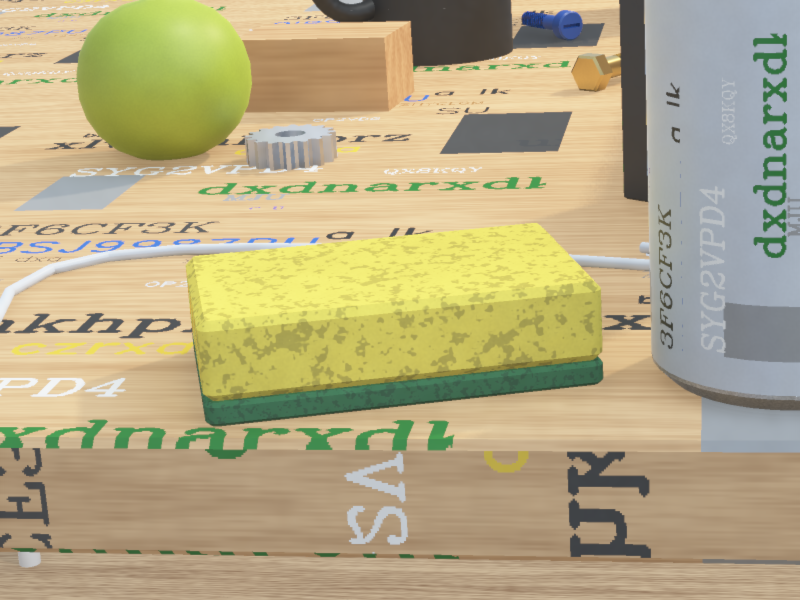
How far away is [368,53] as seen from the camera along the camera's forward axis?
77.6cm

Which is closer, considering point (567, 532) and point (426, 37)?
point (567, 532)

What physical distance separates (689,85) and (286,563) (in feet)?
6.458

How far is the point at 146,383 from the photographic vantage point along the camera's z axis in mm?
456

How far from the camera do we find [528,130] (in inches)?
28.56

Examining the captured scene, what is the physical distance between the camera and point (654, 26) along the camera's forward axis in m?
0.407

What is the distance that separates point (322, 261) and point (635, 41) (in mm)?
176

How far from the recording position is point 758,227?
1.303 ft

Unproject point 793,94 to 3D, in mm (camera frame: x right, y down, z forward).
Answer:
(84, -44, 386)

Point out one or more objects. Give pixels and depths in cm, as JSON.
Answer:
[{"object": "bolt", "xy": [559, 23], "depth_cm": 92.9}]

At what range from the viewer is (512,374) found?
1.413 feet

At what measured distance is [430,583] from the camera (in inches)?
88.09

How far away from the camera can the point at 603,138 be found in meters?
0.703

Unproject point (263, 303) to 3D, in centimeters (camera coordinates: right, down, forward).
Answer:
(-3.2, 0.1, 42.8)

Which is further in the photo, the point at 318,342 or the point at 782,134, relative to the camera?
the point at 318,342

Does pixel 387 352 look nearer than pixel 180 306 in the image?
Yes

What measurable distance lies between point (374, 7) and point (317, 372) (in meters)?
0.498

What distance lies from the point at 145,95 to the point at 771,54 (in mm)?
340
